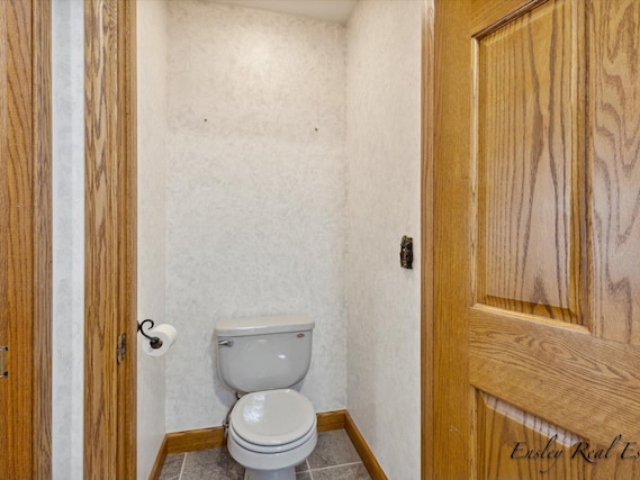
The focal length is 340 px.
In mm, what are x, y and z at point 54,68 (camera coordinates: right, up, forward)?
(-591, 383, 761)

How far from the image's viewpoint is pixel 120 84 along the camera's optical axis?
887 millimetres

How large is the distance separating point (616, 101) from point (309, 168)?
158 cm

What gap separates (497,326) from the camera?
2.43 ft

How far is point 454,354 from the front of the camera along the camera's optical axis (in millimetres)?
871

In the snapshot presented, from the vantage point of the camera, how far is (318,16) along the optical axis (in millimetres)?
1972

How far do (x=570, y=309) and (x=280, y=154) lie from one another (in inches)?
64.5

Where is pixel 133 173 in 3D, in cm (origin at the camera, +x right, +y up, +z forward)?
(-53, 19, 96)

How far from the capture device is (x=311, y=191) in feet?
6.59

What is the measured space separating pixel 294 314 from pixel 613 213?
5.35 feet

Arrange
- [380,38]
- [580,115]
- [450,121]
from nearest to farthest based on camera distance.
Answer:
[580,115] < [450,121] < [380,38]

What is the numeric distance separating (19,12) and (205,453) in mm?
1968

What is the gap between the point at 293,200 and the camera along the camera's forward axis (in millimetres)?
1983

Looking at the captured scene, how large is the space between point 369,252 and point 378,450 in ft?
3.03

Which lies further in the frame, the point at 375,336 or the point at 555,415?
the point at 375,336

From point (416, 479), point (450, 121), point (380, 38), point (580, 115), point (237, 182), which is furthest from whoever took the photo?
point (237, 182)

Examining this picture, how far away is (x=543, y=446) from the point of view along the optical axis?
65cm

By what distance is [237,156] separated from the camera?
1.91 meters

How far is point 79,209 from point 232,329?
1080mm

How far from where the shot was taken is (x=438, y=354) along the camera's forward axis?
952 millimetres

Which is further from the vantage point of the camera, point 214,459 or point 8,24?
point 214,459

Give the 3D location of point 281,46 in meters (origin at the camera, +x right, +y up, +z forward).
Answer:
(-0.22, 1.12, 1.96)
